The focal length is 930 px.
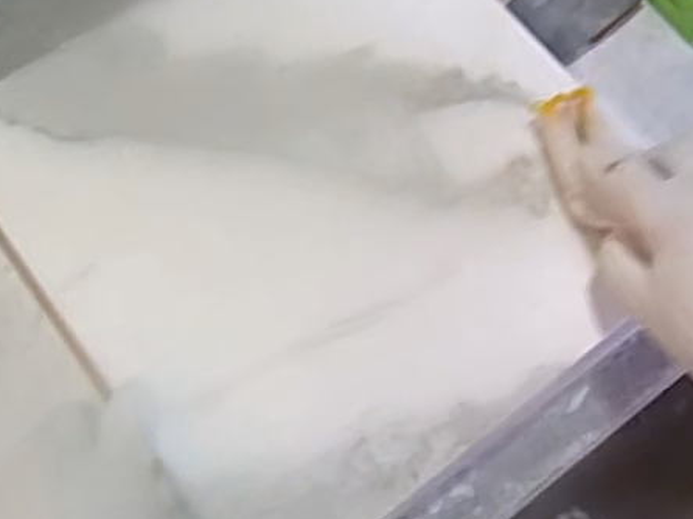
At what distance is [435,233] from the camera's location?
48.8cm

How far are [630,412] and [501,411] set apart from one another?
0.286 feet

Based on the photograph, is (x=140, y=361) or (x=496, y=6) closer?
(x=140, y=361)

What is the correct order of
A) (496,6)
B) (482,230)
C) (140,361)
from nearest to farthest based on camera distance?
(140,361)
(482,230)
(496,6)

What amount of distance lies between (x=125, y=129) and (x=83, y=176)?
0.114 ft

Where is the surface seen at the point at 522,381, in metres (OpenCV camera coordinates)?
(0.086, 0.060, 0.464)

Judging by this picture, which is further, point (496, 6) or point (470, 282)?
point (496, 6)

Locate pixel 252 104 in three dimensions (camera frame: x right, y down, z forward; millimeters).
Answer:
(-51, -84, 500)

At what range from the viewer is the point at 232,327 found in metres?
0.459

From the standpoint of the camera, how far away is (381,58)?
0.511 meters

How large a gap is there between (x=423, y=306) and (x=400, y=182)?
0.223ft

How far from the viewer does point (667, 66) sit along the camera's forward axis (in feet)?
1.865

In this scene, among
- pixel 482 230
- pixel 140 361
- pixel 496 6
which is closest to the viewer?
pixel 140 361

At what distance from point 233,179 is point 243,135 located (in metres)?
0.025

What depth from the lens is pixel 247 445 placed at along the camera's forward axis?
17.14 inches

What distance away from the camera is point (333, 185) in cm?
48.9

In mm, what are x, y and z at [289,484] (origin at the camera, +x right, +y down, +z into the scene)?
(-26, 103, 431)

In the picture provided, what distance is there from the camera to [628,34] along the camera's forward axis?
1.892 ft

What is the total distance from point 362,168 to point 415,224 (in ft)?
0.134

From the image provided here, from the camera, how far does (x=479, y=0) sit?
53.9cm

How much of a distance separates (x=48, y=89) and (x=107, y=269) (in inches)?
4.36

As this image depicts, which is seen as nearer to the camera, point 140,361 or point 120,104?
point 140,361

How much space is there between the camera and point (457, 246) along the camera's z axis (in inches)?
19.16
